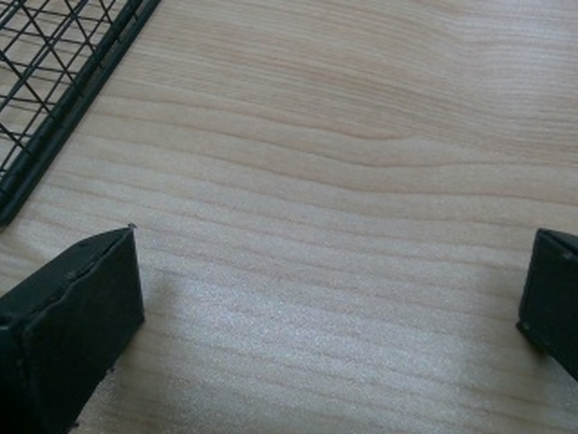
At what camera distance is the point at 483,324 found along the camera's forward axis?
93 mm

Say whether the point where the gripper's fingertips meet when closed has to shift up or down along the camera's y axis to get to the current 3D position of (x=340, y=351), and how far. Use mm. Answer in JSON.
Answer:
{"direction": "down", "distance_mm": 25}

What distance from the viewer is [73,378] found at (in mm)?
62

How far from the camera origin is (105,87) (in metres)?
0.13

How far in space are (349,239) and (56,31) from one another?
0.13m

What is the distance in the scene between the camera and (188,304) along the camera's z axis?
0.10 m

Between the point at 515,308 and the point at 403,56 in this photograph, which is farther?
the point at 403,56

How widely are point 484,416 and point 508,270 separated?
0.04m

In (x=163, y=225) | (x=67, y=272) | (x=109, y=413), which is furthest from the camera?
(x=163, y=225)

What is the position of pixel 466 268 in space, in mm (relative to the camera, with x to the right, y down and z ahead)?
(46, 13, 100)

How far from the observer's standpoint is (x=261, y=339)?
0.09m

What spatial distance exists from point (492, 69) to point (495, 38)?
16mm

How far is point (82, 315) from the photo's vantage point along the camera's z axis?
64mm

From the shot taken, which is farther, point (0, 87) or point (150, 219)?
point (0, 87)

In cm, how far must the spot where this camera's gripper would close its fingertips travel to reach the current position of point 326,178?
1.8

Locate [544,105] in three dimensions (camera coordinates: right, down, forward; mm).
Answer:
(82, -36, 123)

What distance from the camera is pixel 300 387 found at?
88mm

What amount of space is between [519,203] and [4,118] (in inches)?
6.21

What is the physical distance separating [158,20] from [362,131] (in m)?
0.09

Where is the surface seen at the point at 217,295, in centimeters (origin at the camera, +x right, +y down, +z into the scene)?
(-1.8, 2.0, 9.8)

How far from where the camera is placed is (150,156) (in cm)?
11.7

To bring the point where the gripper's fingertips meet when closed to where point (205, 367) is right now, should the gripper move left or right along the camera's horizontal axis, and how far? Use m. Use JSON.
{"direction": "left", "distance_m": 0.030}

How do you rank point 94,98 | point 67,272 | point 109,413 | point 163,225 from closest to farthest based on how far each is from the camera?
1. point 67,272
2. point 109,413
3. point 163,225
4. point 94,98

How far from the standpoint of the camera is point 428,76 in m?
0.13

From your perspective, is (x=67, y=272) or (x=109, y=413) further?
(x=109, y=413)

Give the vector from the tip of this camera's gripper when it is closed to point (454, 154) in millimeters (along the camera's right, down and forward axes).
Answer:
(38, -25, 3)

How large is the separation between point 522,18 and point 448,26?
28mm
